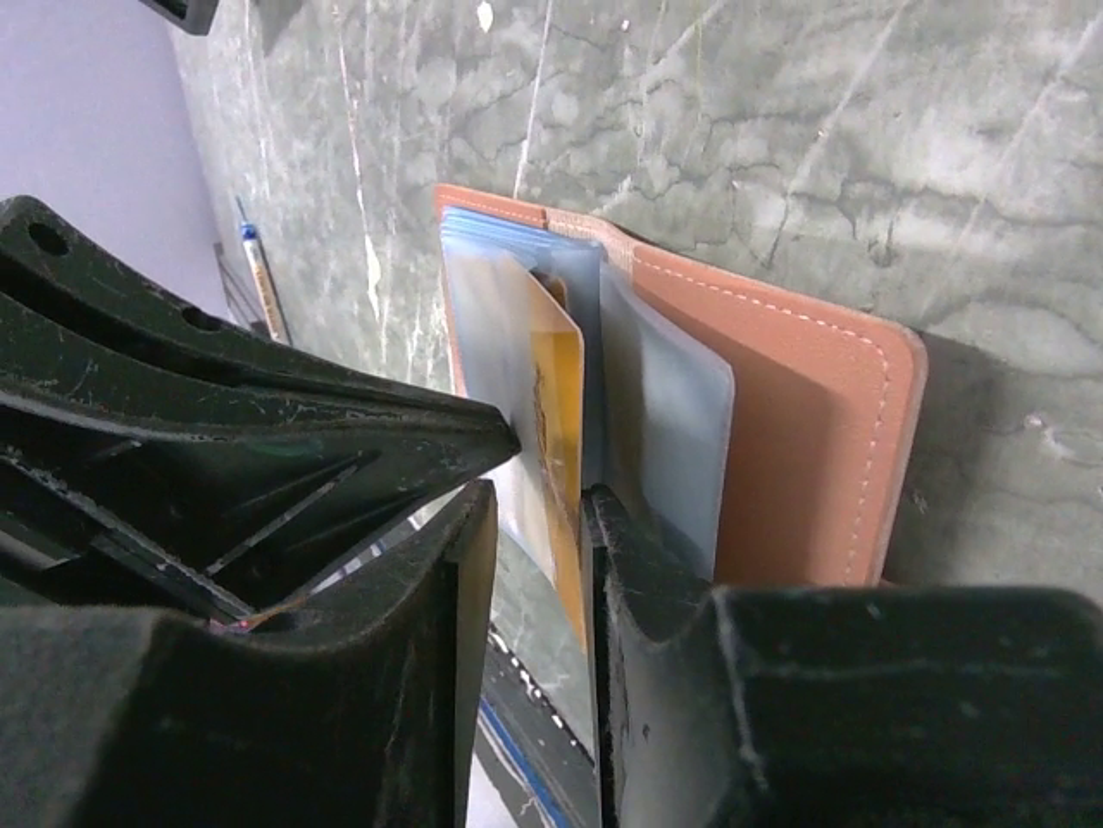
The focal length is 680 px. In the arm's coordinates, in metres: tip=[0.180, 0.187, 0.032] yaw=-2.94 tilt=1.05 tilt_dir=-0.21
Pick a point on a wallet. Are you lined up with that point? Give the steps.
Wallet: pixel (821, 378)
Spot straight below the gripper: (571, 478)
Offset right in the picture ~ 0.049 m
Offset up in the picture ~ 0.044 m
Picture right, in the arm's axes = (cos(yaw), sin(yaw)) = (cos(-2.94), sin(-2.94)) = (-0.980, -0.200)
Picture up, in the arm's axes = (-sin(yaw), cos(yaw)) = (0.200, -0.980)
Move = offset right * picture right + offset up * picture up = 0.049 * (-0.980, -0.200) + 0.044 * (0.200, -0.980) = (-0.039, -0.053) m
Goal = tip + move = (0.180, 0.187) + (-0.039, -0.053) = (0.141, 0.134) m
Length of the move = sqrt((-0.039)**2 + (-0.053)**2) = 0.066 m
Lined up (within 0.02 m)? 0.066 >= 0.02, so no
